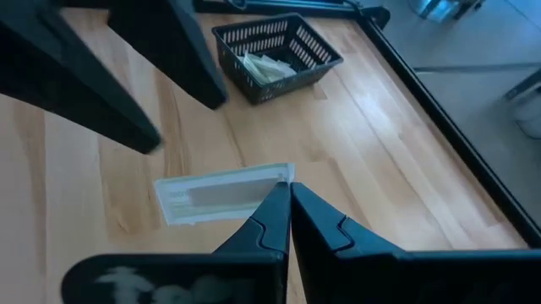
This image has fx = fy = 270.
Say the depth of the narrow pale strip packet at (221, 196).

The narrow pale strip packet at (221, 196) sits about 12.1 centimetres away.

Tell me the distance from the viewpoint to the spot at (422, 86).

48.4 centimetres or so.

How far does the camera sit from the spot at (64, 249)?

The camera is 22.2 centimetres from the spot at (64, 249).

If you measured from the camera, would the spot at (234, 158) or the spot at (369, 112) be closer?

Closer: the spot at (234, 158)

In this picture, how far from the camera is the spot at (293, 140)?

Looks like 35.5 centimetres.

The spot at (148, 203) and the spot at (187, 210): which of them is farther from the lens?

That's the spot at (148, 203).

